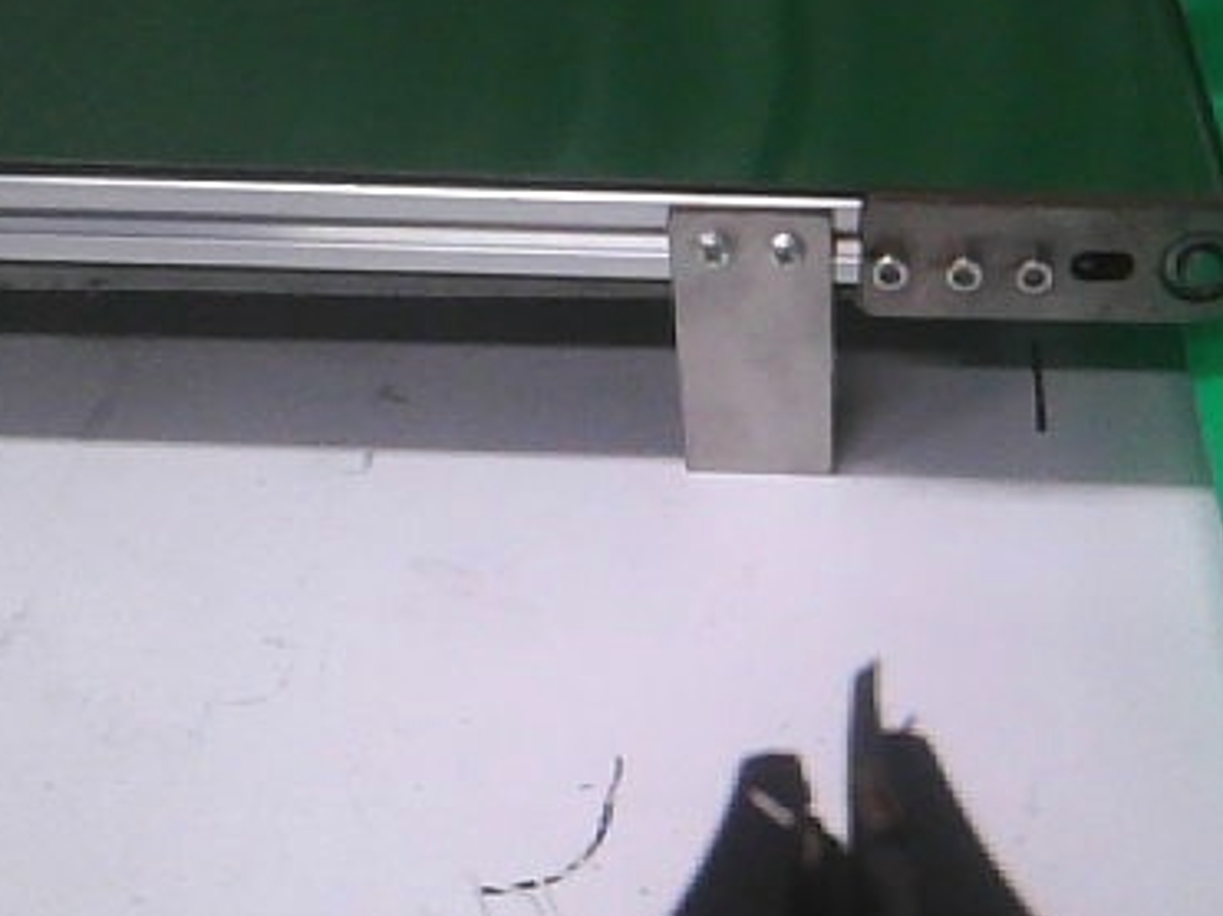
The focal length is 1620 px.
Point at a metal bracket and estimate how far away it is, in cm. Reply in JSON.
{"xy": [749, 268], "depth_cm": 33.1}
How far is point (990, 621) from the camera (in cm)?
32.7
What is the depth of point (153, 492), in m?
0.360
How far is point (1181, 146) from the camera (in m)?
0.339
